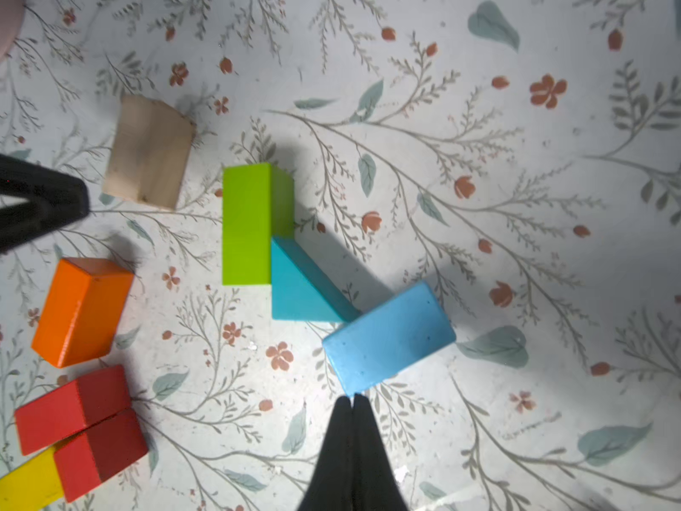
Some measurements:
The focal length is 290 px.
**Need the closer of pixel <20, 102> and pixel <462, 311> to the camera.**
pixel <462, 311>

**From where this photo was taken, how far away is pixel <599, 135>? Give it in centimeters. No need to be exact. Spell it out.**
thirteen centimetres

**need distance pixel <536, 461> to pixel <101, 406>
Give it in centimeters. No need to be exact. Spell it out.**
twenty-five centimetres

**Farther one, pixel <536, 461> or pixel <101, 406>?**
pixel <101, 406>

